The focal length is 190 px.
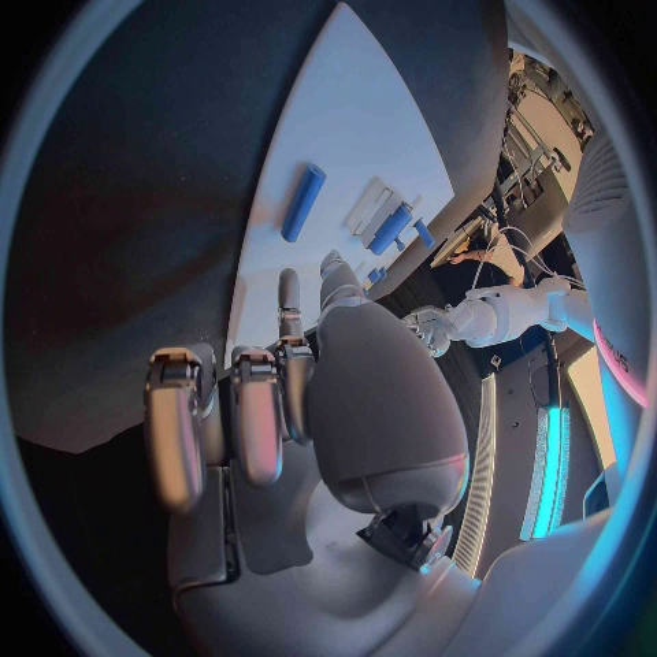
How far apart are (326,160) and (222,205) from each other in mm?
75

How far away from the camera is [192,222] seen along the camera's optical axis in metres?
0.091

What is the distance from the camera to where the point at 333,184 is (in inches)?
5.15

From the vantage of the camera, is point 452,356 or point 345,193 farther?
point 452,356

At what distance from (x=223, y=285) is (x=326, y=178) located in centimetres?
11.7

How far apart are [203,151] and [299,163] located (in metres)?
0.060

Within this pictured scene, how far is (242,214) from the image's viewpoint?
112 mm

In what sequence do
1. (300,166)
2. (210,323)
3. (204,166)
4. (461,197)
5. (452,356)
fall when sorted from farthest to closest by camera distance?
(452,356)
(461,197)
(210,323)
(300,166)
(204,166)

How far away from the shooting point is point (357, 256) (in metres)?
0.273

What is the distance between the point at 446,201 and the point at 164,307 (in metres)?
0.469

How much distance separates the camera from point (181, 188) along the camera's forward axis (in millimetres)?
71

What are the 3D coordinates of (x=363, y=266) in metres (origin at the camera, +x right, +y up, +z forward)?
(0.070, 0.088, 0.316)

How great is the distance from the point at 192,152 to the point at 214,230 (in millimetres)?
50

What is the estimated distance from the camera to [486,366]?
2.352m

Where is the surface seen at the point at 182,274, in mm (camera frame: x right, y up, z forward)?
(-107, 33, 114)

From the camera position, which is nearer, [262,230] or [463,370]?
[262,230]

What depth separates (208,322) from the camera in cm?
18.2

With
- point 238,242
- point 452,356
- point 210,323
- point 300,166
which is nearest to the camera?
point 300,166

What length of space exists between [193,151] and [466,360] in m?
3.136

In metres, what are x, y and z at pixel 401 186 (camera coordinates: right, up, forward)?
(0.092, 0.133, 0.181)

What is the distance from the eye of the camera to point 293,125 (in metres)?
0.078

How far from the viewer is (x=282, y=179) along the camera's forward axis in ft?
0.344

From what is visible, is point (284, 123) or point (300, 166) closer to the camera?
point (284, 123)
